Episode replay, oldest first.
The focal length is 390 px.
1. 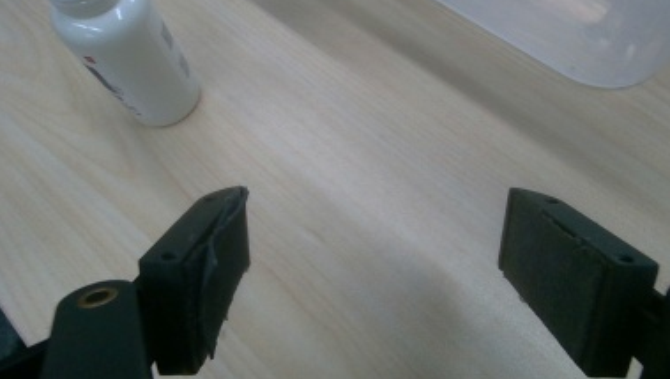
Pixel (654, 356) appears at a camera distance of 61 millimeters.
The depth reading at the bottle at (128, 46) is 122 millimeters.
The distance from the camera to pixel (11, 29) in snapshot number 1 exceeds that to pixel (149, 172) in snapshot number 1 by 31 millimeters.
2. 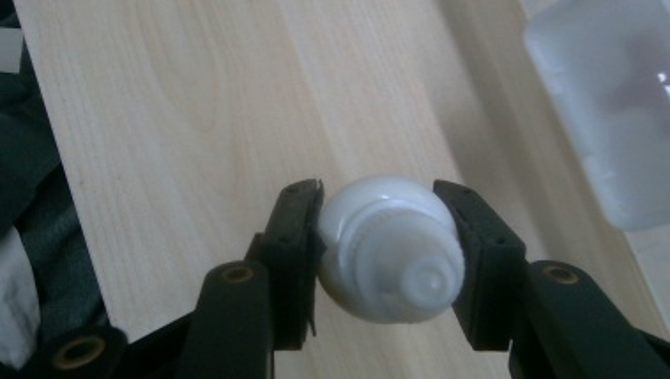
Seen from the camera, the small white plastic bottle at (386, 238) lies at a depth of 75 millimeters.
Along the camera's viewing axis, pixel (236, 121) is 163 millimeters out.
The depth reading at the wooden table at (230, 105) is 164 millimeters.
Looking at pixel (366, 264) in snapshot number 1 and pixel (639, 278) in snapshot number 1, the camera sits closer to pixel (639, 278) in snapshot number 1.
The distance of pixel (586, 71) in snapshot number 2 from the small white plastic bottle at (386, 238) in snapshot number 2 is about 85 millimeters.
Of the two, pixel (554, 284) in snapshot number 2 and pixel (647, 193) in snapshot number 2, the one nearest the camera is pixel (554, 284) in snapshot number 2.
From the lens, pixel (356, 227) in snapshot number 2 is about 80 millimeters away.
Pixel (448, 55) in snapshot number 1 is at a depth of 169 millimeters.
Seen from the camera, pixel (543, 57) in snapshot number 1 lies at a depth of 166 millimeters.
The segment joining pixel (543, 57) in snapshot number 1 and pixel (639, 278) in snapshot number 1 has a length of 132 millimeters.
